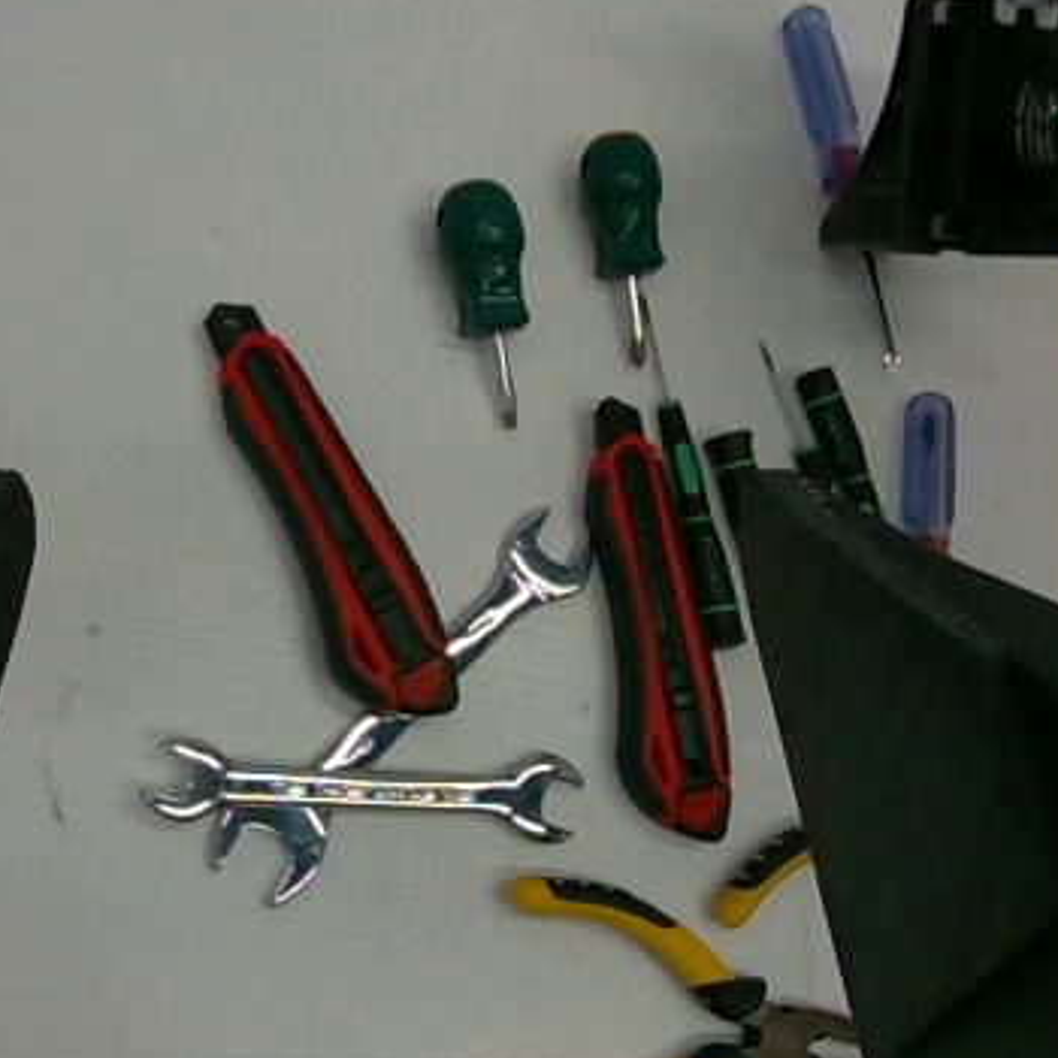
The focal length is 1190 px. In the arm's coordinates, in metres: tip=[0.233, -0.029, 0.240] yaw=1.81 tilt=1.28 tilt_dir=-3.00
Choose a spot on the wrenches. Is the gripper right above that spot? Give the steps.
Wrenches: at (361, 787)
Spot straight below the gripper: (175, 703)
Error right in the image ≈ 0.061 m
Error up in the image ≈ -0.025 m
Image right, in the arm's axes = (cos(yaw), sin(yaw)) = (cos(1.81), sin(1.81)) = (-0.237, 0.972)
Image up, in the arm's axes = (-sin(yaw), cos(yaw)) = (-0.972, -0.237)
Move = error right * image right + error up * image up = 0.061 * (-0.237, 0.972) + (-0.025) * (-0.972, -0.237) = (0.010, 0.065) m
Goal = tip + move = (0.233, -0.029) + (0.010, 0.065) = (0.243, 0.036) m
Distance to move = sqrt(0.010^2 + 0.065^2) = 0.066 m
Lined up (within 0.02 m)? 0.066 >= 0.02, so no
